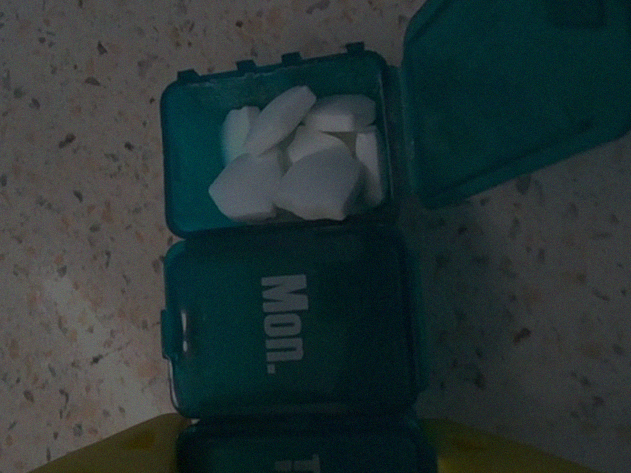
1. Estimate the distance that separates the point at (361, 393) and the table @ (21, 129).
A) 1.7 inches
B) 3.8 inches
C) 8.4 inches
B) 3.8 inches
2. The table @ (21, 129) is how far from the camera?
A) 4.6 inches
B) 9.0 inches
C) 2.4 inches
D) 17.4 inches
A) 4.6 inches
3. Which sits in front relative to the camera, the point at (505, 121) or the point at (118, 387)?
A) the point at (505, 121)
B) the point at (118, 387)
A) the point at (505, 121)
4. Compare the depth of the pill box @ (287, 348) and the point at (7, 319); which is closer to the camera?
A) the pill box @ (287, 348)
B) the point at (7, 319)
A) the pill box @ (287, 348)
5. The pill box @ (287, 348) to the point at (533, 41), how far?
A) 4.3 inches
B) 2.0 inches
B) 2.0 inches
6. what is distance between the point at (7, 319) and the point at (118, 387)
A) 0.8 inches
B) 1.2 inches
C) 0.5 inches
B) 1.2 inches
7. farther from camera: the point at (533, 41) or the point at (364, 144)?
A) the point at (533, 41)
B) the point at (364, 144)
B) the point at (364, 144)
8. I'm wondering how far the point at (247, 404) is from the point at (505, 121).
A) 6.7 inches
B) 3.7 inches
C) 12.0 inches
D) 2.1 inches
D) 2.1 inches
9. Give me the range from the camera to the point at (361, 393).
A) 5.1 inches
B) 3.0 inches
B) 3.0 inches
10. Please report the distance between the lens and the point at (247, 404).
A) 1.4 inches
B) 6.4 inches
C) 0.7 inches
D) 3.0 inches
D) 3.0 inches
